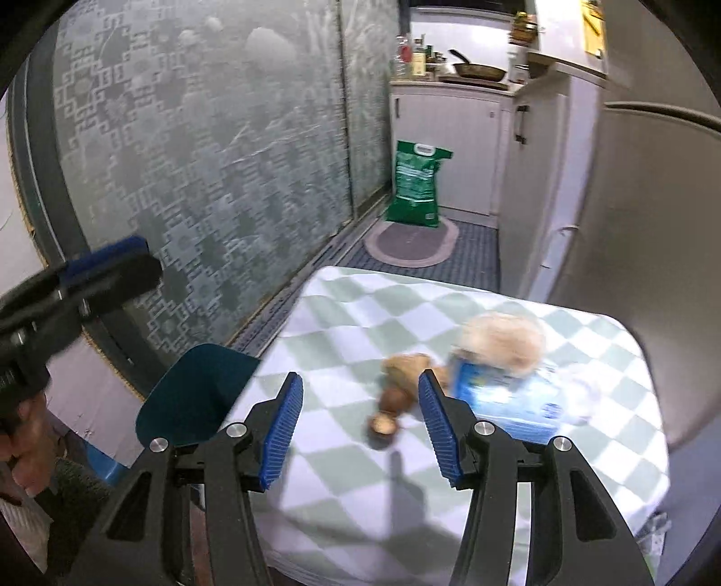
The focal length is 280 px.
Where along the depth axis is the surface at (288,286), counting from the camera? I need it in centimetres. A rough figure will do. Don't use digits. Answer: Eighty centimetres.
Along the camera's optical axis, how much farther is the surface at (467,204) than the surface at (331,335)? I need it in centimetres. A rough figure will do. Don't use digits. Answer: One hundred nine centimetres.
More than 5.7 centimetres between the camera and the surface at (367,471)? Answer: Yes.
